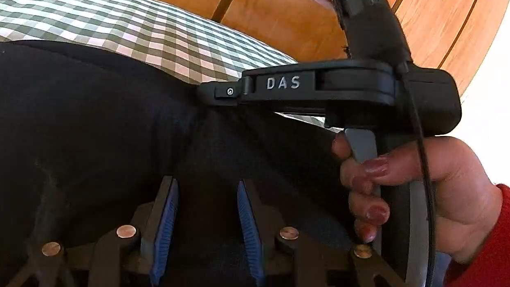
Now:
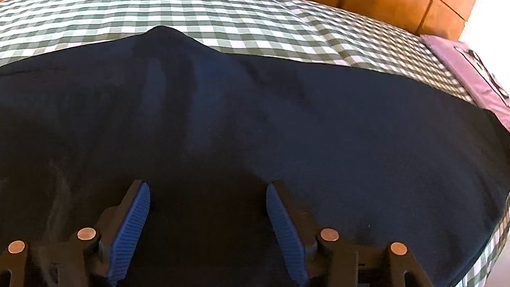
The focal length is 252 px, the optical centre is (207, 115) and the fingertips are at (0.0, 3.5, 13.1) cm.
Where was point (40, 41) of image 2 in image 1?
[82, 29]
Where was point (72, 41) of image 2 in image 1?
[122, 43]
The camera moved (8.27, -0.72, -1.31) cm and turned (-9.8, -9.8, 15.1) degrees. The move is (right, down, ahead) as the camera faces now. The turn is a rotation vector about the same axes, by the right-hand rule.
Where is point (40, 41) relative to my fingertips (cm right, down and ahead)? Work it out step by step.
In image 1: (82, 29)
Lens distortion: too large to triangulate
Depth by eye ~ 23.2 cm
Right of the camera ~ -19.0 cm
Down from the camera ~ -8.4 cm
Offset = (right, down, depth) - fingertips = (-19.0, -8.4, 23.2) - (0.0, 3.5, 13.1) = (-19.0, -11.9, 10.1) cm
Between the fingers? no
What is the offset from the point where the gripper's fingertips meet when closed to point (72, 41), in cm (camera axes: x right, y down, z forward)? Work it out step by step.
In image 1: (122, 43)
Lens distortion: too large to triangulate
Depth by eye ~ 23.6 cm
Right of the camera ~ -14.7 cm
Down from the camera ~ -8.0 cm
Offset = (right, down, depth) - fingertips = (-14.7, -8.0, 23.6) - (0.0, 3.5, 13.1) = (-14.7, -11.5, 10.5) cm
Between the fingers? no
